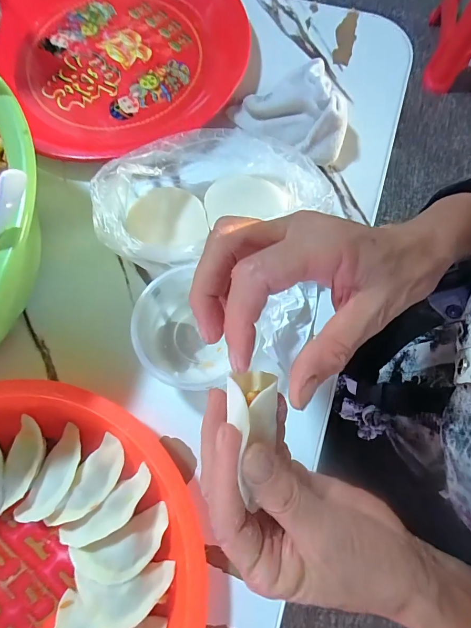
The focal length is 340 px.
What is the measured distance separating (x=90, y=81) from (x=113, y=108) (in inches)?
1.85

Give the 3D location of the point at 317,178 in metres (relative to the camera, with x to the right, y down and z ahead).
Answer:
(0.075, -0.123, 0.310)

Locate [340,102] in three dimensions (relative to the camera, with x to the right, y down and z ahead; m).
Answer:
(0.104, -0.205, 0.335)

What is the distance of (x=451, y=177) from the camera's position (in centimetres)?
100.7

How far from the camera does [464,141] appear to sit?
1.04 metres

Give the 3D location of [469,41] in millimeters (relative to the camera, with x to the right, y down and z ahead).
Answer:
(650, -751, 940)

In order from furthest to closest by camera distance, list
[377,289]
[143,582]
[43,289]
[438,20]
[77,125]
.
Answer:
[438,20] > [77,125] > [43,289] > [143,582] > [377,289]

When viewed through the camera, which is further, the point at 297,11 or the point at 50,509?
the point at 297,11

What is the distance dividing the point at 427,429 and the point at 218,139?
1.105 feet

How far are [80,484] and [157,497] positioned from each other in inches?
2.38

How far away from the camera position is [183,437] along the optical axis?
29.2 cm

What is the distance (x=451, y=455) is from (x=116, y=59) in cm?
51.8

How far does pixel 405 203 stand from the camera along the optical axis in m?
1.01

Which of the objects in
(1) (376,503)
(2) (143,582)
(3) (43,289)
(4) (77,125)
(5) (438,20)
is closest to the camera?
(1) (376,503)

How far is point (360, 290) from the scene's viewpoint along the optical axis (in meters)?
0.16

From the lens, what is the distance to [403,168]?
1.03 m

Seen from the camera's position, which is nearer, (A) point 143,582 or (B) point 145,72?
(A) point 143,582

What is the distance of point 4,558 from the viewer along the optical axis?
0.27 metres

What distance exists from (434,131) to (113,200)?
3.810ft

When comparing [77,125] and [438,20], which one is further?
[438,20]

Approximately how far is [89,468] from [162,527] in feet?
0.24

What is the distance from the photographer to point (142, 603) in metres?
0.24

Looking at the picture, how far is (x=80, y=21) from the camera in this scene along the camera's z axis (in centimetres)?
41.8
